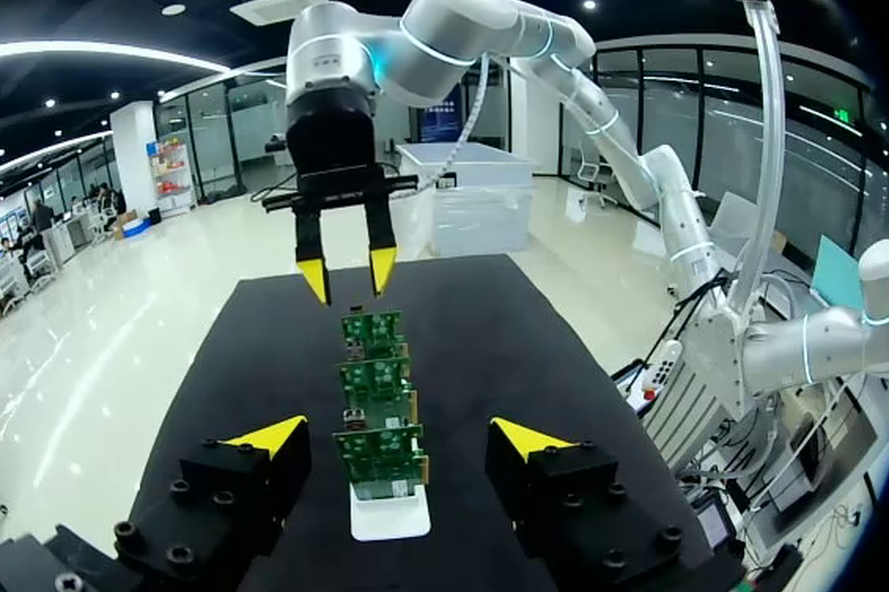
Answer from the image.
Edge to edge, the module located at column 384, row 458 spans 0.072 metres.
